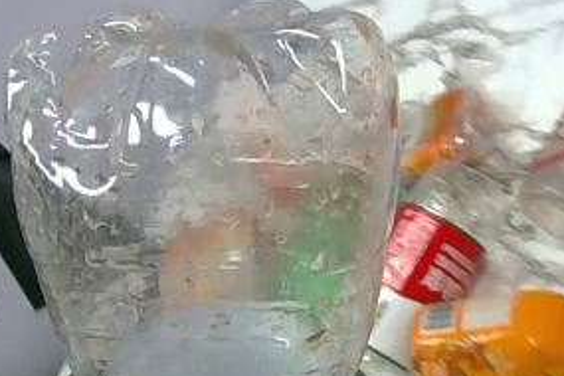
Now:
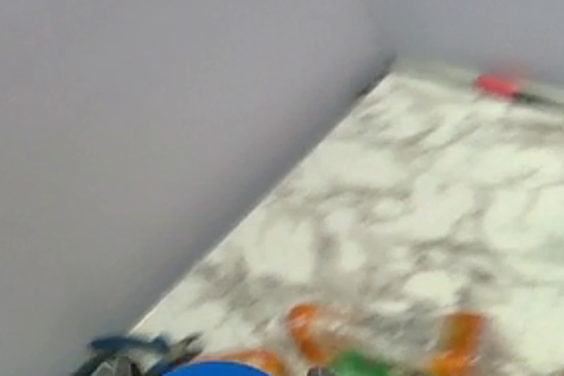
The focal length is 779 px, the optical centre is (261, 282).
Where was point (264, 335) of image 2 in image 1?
hidden
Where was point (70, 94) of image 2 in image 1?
out of view
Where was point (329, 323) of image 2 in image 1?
hidden
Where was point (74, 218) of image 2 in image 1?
hidden
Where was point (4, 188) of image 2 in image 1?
out of view
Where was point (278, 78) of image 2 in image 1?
out of view
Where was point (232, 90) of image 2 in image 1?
out of view
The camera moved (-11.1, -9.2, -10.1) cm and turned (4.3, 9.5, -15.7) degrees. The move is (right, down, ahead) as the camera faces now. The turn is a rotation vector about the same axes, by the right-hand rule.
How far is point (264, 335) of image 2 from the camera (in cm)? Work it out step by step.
Same point in image 1: hidden, so can't triangulate
Depth by eye ≈ 79.3 cm
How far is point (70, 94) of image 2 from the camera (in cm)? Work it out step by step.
Same point in image 1: out of view, so can't triangulate
Depth by eye ≈ 77.4 cm
